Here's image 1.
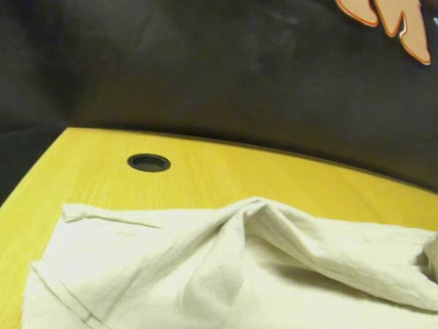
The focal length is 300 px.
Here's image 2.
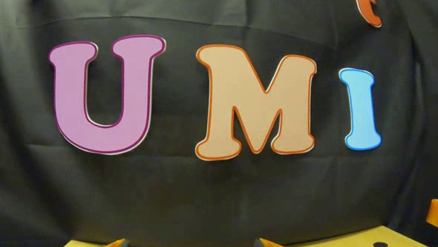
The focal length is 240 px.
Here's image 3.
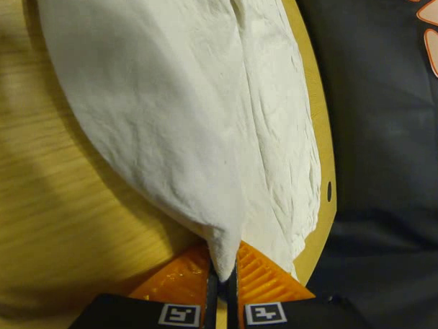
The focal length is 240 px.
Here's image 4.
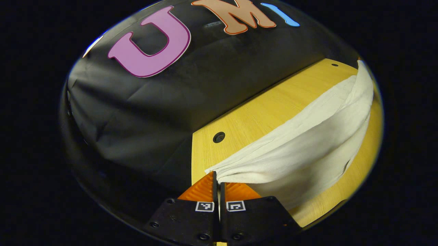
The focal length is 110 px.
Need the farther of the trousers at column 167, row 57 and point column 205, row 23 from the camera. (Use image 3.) point column 205, row 23
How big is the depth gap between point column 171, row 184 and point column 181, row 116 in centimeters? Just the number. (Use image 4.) 9.1
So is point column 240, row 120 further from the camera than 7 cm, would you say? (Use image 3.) yep
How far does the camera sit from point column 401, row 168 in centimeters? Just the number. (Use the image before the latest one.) 52.4
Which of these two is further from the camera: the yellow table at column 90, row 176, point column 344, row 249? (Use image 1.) yellow table at column 90, row 176
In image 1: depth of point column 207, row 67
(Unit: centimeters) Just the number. 42.8
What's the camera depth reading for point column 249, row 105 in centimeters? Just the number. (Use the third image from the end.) 57.1
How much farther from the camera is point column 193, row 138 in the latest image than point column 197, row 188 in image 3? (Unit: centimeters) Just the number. 45.0
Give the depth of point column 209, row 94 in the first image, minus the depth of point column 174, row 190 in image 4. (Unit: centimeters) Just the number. -12.1
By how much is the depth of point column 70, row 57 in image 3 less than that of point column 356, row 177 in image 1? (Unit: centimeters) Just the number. 50.2
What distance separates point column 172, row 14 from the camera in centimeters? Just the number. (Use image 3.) 9.5
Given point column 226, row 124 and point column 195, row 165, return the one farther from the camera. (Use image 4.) point column 226, row 124
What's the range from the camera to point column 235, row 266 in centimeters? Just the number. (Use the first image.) 18.1
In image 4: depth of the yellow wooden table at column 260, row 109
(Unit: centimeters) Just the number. 44.3
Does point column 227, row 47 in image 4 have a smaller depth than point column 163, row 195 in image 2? yep
